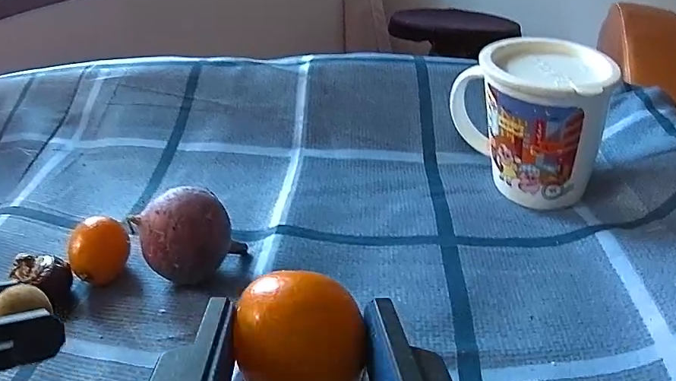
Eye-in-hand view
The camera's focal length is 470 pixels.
Question: Quick check: width of the purple-red fruit at 183,227?
Answer: approx. 49 mm

Question: At what distance from the camera does the purple-red fruit at 183,227 appear?
Answer: approx. 222 mm

Question: How far does the camera sit from the white printed mug?
Answer: approx. 237 mm

